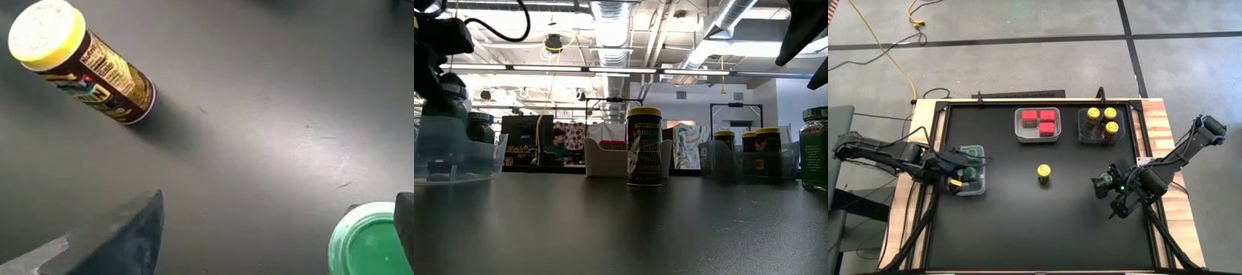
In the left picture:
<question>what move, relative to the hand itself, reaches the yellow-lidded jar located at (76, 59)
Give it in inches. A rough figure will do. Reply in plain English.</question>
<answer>Looks like 5 in to the left, 1 in up and 6 in forward.</answer>
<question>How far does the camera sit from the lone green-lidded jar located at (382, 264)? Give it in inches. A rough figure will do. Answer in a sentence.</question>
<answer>The lone green-lidded jar located at (382, 264) sits about 5 in away.</answer>
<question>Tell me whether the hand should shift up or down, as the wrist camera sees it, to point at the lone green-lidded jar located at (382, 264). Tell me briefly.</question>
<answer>Down from the camera's view.</answer>
